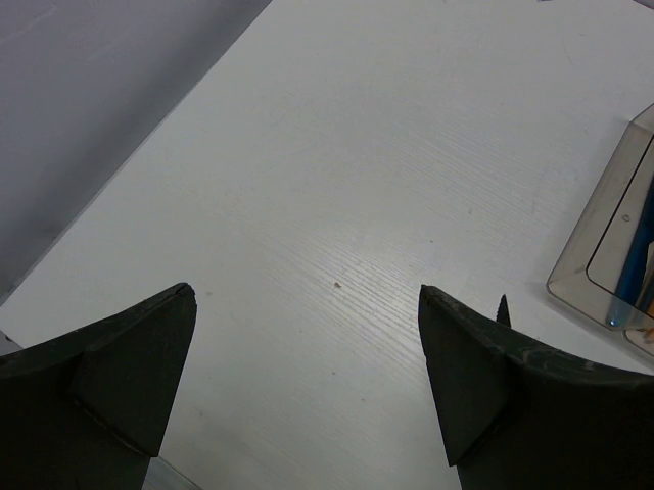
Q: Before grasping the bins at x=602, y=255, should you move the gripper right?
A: Yes.
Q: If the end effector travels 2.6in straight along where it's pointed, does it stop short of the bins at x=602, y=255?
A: Yes.
